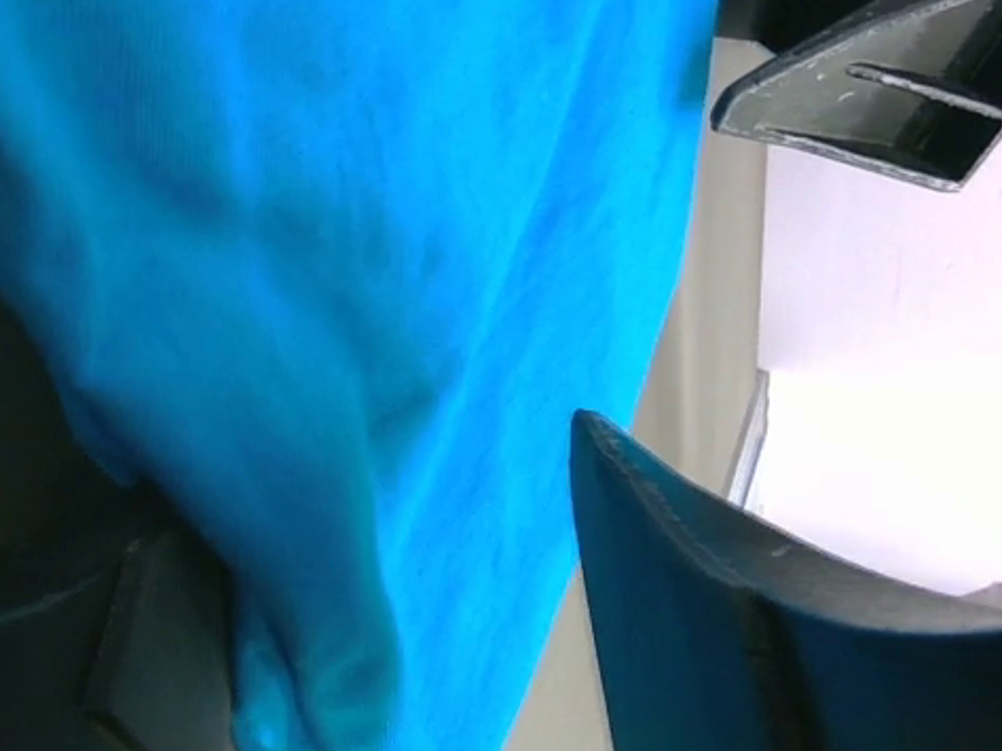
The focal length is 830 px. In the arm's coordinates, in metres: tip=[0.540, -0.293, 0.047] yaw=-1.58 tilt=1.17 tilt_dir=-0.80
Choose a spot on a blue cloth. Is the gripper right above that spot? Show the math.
Blue cloth: at (305, 113)
Spot straight below the gripper: (413, 431)
Gap right in the image ~ -0.032 m
Gap up in the image ~ 0.054 m
Image right, in the arm's axes = (cos(yaw), sin(yaw)) = (cos(-1.58), sin(-1.58)) = (-0.009, -1.000)
Image up, in the arm's axes = (-sin(yaw), cos(yaw)) = (1.000, -0.009)
Move = gap right * image right + gap up * image up = -0.032 * (-0.009, -1.000) + 0.054 * (1.000, -0.009) = (0.054, 0.032) m
New position = tip + move = (0.540, -0.293) + (0.054, 0.032) = (0.594, -0.261) m
Distance to move = sqrt(0.054**2 + 0.032**2) = 0.063 m
Lined up (within 0.02 m)? 0.063 >= 0.02, so no
